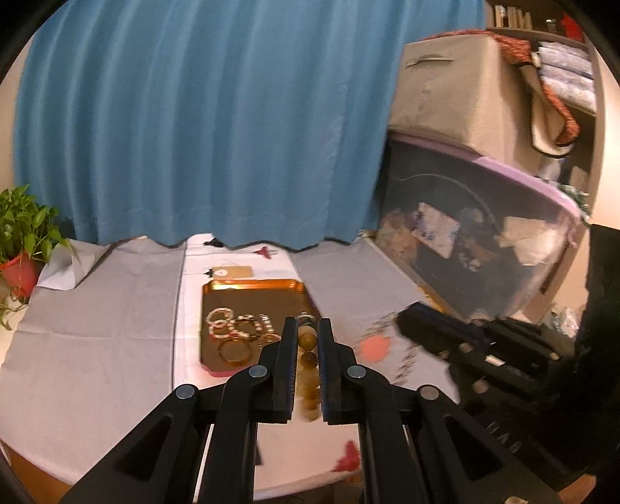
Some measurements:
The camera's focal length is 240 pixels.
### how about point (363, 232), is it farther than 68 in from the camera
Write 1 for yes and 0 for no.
0

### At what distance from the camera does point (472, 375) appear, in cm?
Its depth is about 7.9 cm.

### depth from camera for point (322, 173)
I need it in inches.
It's 24.9 in away.

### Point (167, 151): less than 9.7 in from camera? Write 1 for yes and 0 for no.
0

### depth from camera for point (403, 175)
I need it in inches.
I'd say 27.3 in.

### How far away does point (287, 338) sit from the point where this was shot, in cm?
Roughly 9.9 cm.

